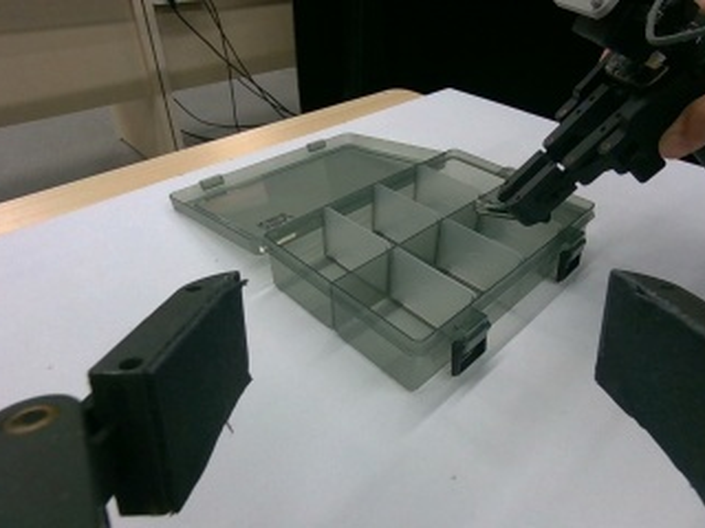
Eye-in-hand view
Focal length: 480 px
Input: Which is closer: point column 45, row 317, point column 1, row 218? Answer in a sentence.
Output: Of point column 45, row 317 and point column 1, row 218, the shallower in depth is point column 45, row 317.
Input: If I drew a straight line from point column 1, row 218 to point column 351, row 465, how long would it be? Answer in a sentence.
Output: A straight line from point column 1, row 218 to point column 351, row 465 would be 39.1 cm long.
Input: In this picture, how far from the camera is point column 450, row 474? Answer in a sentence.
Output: The camera is separated from point column 450, row 474 by 21.8 cm.
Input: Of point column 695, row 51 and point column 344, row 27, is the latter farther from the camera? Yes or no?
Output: yes
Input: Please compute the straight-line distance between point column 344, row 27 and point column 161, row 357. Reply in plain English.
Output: Straight-line distance, point column 344, row 27 to point column 161, row 357: 150.0 cm.
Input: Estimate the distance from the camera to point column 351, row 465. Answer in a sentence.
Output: From where the picture was taken, point column 351, row 465 is about 22.2 cm away.
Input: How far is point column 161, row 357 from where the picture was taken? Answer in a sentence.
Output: The estimated depth of point column 161, row 357 from the camera is 6.9 cm.
